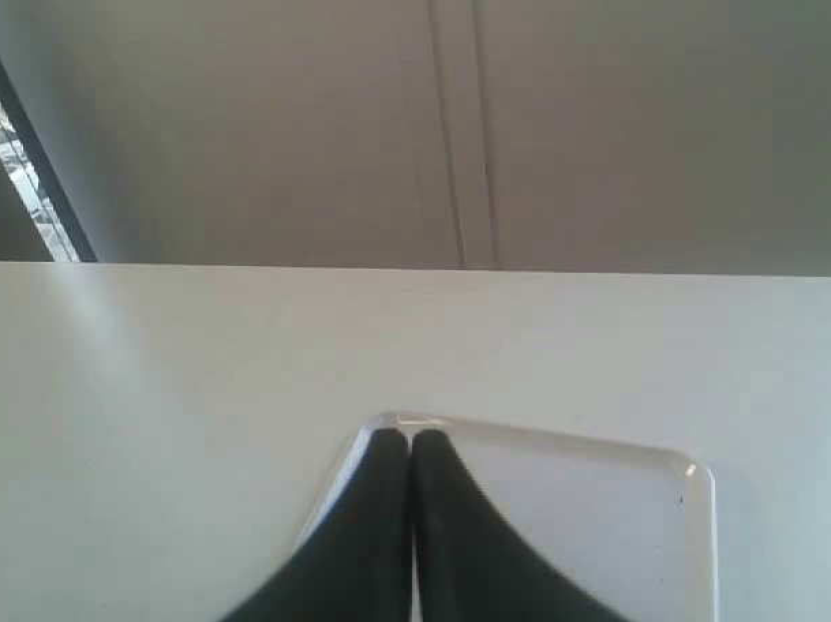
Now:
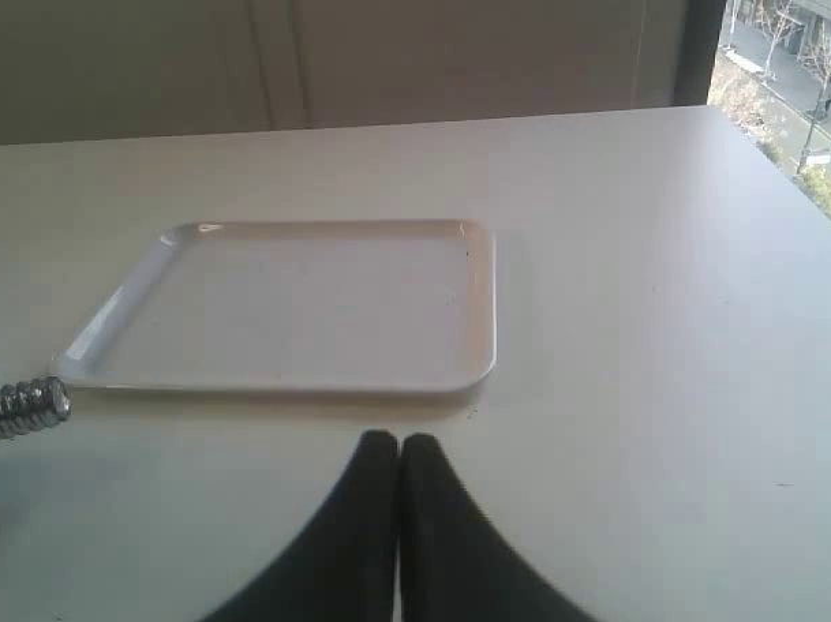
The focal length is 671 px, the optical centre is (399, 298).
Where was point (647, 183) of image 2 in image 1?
out of view
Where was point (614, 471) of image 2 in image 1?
out of view
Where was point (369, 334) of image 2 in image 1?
hidden
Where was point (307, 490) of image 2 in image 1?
out of view
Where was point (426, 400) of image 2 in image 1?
out of view
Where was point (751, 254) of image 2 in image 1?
out of view
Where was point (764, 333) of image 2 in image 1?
out of view
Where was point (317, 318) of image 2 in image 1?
hidden
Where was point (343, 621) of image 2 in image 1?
on the gripper
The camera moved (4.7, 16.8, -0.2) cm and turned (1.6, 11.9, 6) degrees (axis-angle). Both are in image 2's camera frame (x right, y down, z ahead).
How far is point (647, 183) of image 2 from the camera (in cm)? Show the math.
Same point in image 1: out of view, so can't triangulate
Depth by eye: about 55.7 cm
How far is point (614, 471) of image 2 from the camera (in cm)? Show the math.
Same point in image 1: out of view, so can't triangulate
Depth by eye: about 32.5 cm
